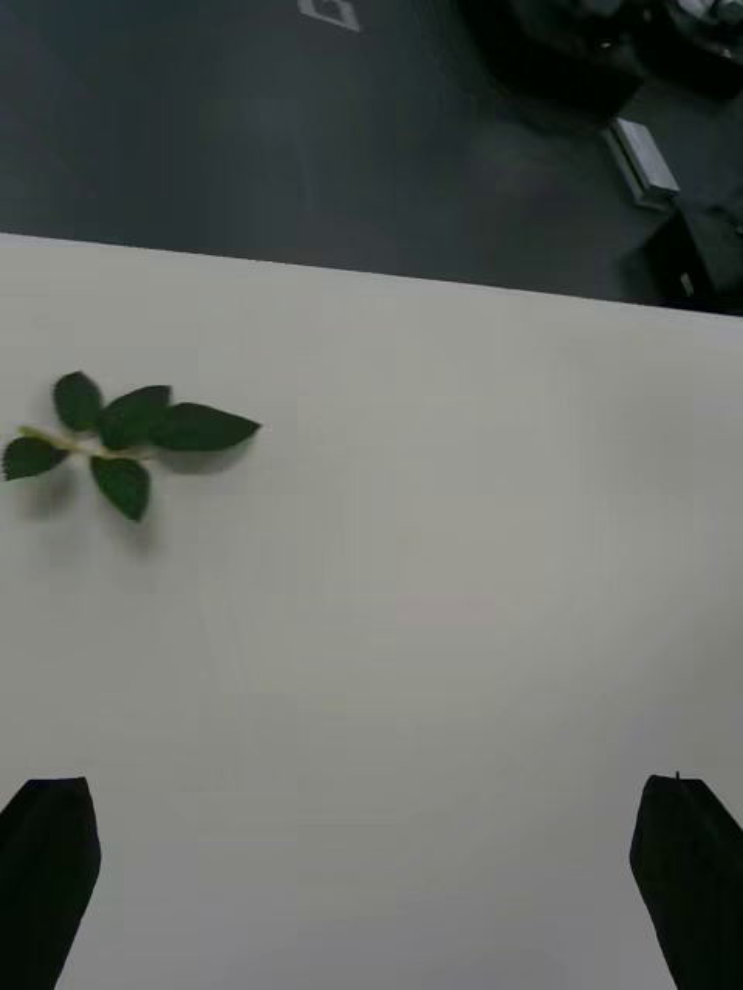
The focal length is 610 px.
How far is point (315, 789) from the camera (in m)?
0.337
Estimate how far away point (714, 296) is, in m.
2.080
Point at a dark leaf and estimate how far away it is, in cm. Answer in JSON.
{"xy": [186, 424], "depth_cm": 38.3}
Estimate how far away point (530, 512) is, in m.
0.490
